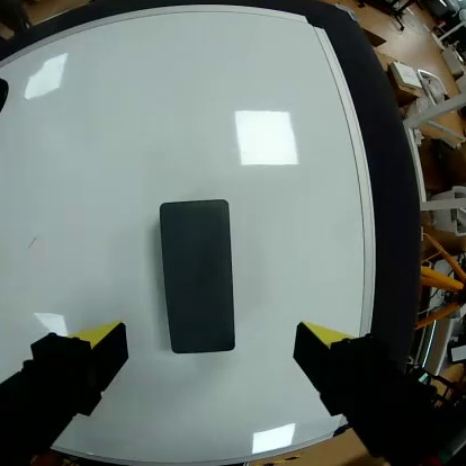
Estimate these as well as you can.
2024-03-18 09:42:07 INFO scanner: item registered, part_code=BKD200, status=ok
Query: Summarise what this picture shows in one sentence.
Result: A dark rectangular object with rounded corners lies on a shiny white surface between two black gripper fingers with yellow tips, with a cluttered room visible at the right.
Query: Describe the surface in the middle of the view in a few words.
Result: A glossy white surface with dark edging
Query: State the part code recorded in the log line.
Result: The part code is BKD200.
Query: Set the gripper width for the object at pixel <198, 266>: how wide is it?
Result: 4.6 cm
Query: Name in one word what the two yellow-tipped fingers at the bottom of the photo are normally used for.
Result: Gripping
